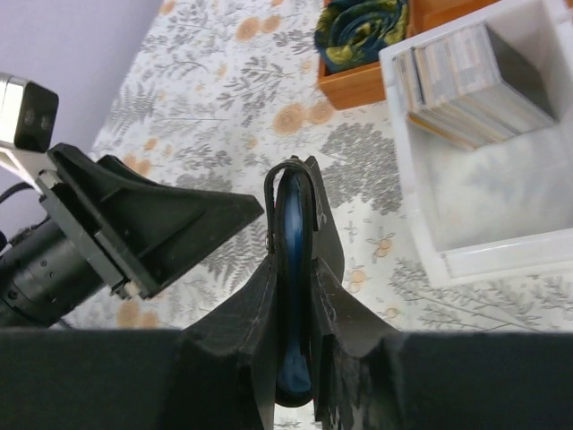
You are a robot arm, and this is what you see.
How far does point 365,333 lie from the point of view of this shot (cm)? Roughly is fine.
8 centimetres

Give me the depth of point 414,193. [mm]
249 millimetres

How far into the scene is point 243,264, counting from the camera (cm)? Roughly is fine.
40 centimetres

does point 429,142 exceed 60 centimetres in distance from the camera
No

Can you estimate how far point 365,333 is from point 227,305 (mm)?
36 millimetres

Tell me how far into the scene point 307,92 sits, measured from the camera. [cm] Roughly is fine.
43 centimetres

